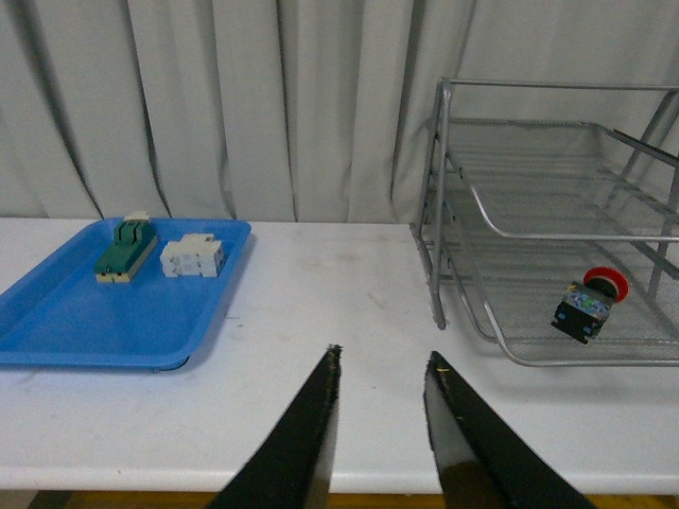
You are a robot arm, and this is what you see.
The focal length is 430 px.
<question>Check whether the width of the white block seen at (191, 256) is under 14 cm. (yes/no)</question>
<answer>yes</answer>
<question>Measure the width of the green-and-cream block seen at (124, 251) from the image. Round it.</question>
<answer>I'd put it at 6 cm.</answer>
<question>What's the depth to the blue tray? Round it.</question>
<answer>55 cm or so.</answer>
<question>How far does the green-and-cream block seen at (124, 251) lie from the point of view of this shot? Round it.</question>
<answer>Roughly 59 cm from the viewpoint.</answer>
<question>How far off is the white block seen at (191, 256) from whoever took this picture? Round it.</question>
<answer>It's roughly 58 cm from the lens.</answer>
